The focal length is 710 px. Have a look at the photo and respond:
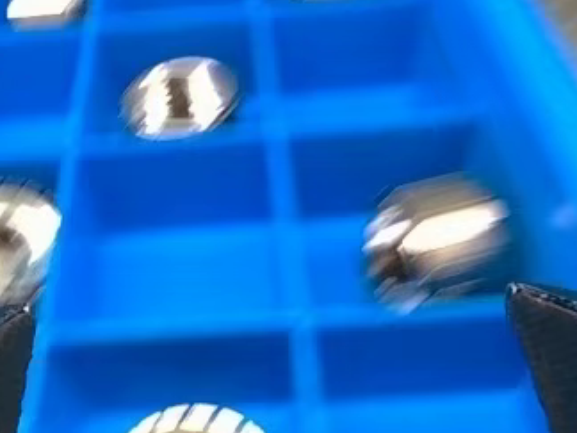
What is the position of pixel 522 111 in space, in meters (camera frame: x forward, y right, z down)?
(0.166, 0.052, -0.024)

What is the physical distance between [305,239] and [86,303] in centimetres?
6.4

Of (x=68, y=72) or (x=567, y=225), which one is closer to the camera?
(x=567, y=225)

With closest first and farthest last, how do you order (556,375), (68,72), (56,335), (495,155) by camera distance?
1. (556,375)
2. (56,335)
3. (495,155)
4. (68,72)

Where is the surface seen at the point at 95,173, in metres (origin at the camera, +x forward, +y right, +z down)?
(0.192, -0.054, -0.012)

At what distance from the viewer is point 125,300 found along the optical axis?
190 millimetres

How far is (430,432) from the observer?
0.550 ft

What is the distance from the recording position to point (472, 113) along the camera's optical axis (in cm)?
18.8

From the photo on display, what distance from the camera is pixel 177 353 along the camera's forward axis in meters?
0.151

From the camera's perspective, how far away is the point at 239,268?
0.198 metres

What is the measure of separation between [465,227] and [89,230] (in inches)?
3.86

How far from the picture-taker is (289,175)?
0.647ft

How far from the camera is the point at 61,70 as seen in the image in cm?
23.4

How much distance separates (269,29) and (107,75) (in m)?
0.056

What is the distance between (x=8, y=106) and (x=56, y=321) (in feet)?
0.378

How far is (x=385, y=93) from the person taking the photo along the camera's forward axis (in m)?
0.244

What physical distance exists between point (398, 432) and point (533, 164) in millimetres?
68

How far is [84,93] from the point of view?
0.673 feet

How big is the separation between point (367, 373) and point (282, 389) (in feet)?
0.065

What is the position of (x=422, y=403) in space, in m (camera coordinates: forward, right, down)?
(0.171, 0.031, 0.044)

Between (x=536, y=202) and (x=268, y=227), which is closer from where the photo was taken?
(x=536, y=202)

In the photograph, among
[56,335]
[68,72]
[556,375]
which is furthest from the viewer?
[68,72]

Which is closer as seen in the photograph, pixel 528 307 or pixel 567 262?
pixel 528 307
